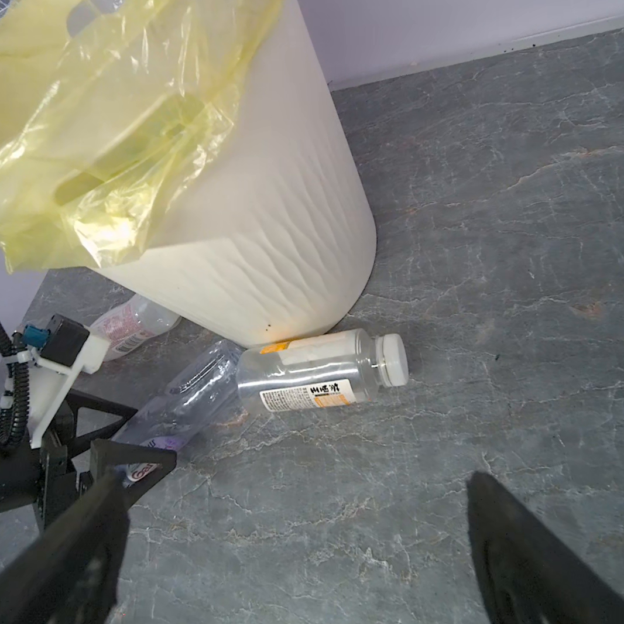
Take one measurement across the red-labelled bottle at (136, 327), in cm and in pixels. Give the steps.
True size ≈ 5.0 cm
Edges: (123, 303), (144, 342)
Apparent size = sqrt((144 - 123)^2 + (342 - 303)^2) = 44 px
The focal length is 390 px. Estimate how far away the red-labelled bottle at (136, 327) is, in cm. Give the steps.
Distance = focal length * true size / apparent size = 390 * 5.0 / 44 = 44.3 cm
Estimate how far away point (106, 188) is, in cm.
18.6
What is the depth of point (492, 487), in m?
0.085
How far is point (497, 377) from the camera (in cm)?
31.8
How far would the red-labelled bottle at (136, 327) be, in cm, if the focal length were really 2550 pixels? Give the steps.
Distance = focal length * true size / apparent size = 2550 * 5.0 / 44 = 289.8 cm
